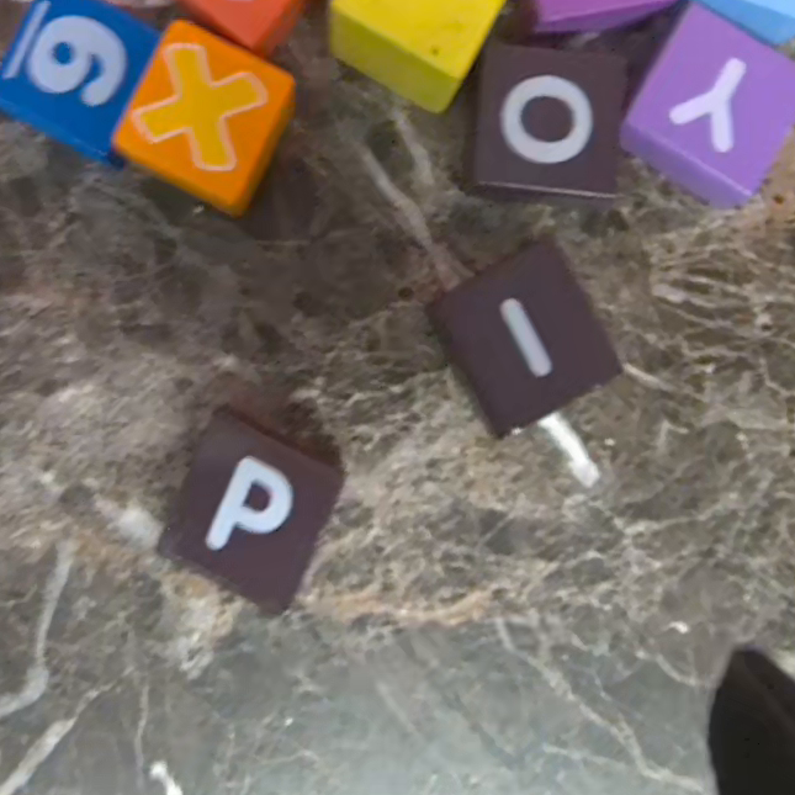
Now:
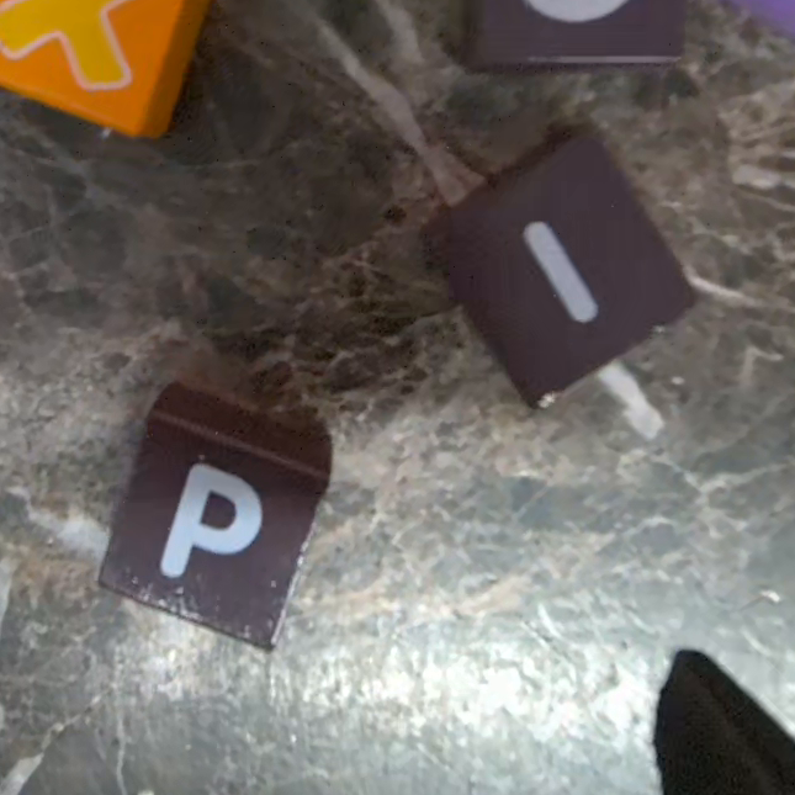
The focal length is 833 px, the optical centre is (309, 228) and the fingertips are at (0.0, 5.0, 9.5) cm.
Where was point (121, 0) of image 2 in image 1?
[235, 111]
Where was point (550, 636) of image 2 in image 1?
[505, 647]
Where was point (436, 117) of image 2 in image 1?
[441, 225]
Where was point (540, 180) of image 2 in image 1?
[513, 270]
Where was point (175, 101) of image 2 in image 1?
[255, 190]
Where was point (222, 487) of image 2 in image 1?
[262, 477]
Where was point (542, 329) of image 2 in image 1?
[510, 378]
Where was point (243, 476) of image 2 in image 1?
[280, 469]
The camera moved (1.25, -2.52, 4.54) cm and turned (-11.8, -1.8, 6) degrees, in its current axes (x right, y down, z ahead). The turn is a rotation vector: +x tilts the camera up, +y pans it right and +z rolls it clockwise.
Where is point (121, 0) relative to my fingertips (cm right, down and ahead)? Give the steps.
Same point in image 1: (235, 111)
Lens distortion: small
Without the rotation = (235, 111) rotated by (11.8, 1.8, -6) degrees = (237, -63)
Shift in x = 237 − 121 = 116 px
Pixels from centre = 237 − 309 = -72 px
Depth = (focal length × move right − pixels from centre × move ahead) / shift = (833 × 1.25 − (-72) × 4.54) / 116 = (1041.25 − (-326.88)) / 116 = 1368.13 / 116 = 11.8 cm
Right of the camera ≈ -2.7 cm
Down from the camera ≈ -3.0 cm
Offset = (right, down, depth) − fingertips = (-2.7, -3.0, 11.8) − (0.0, 5.0, 9.5) = (-2.7, -8.0, 2.3) cm
Between the fingers? no
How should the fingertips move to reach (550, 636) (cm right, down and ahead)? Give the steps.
Same point in image 1: (505, 647)
Lens distortion: small
Without the rotation = (505, 647) rotated by (11.8, 1.8, -6) degrees = (549, 431)
Shift in y = 431 − 636 = -205 px
Pixels from centre = 431 − 228 = 203 px
Depth = (focal length × move down − pixels from centre × move ahead) / shift = (833 × (-2.52) − 203 × 4.54) / (-205) = (-2099.16 − 921.62) / (-205) = -3020.78 / (-205) = 14.7 cm
Right of the camera ≈ 4.3 cm
Down from the camera ≈ 6.8 cm
Offset = (right, down, depth) − fingertips = (4.3, 6.8, 14.7) − (0.0, 5.0, 9.5) = (4.3, 1.8, 5.2) cm
Between the fingers? no
